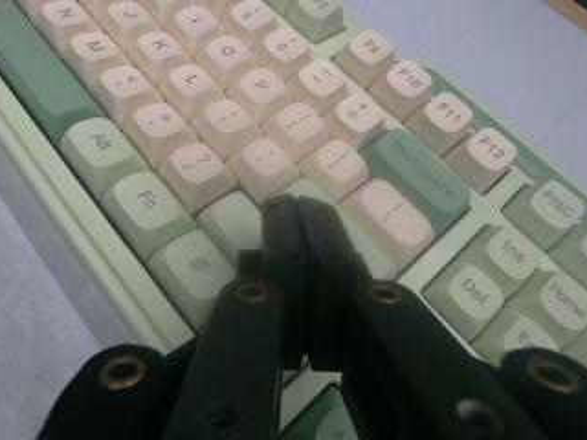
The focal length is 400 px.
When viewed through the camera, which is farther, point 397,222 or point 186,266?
point 397,222

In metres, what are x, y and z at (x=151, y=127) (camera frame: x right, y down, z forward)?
(-0.042, -0.028, 0.114)

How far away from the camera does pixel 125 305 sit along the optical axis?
98 mm

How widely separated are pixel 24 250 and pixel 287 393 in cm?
8.9

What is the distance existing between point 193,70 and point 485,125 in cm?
10.3

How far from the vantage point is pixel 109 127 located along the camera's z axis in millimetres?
112

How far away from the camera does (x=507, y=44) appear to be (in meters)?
0.260

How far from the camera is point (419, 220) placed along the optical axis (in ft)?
0.401

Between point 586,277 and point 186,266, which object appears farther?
point 586,277

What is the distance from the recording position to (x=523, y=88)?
0.788ft

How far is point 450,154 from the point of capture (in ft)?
0.468

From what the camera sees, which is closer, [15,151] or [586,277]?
[15,151]

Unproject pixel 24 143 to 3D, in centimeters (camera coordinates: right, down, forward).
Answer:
(-8.0, -2.3, 11.0)

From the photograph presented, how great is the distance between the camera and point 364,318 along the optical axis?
2.62 inches

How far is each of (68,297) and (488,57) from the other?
257 millimetres

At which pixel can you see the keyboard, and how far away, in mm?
(259,118), 131 mm

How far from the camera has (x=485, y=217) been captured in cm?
13.7

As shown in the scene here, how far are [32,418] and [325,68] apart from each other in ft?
0.455
